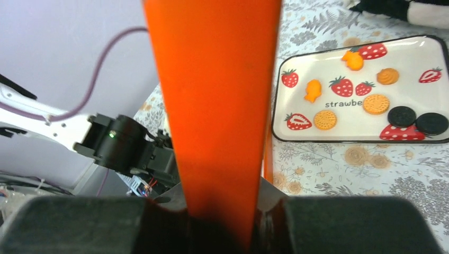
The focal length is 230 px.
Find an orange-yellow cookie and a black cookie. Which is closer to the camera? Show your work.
Orange-yellow cookie: at (376, 102), depth ≈ 49.1 cm
Black cookie: at (432, 123), depth ≈ 43.0 cm
Comparison: 43.0 < 49.1
Closer to the camera: black cookie
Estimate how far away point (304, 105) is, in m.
0.573
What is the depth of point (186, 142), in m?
0.070
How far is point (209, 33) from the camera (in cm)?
5.1
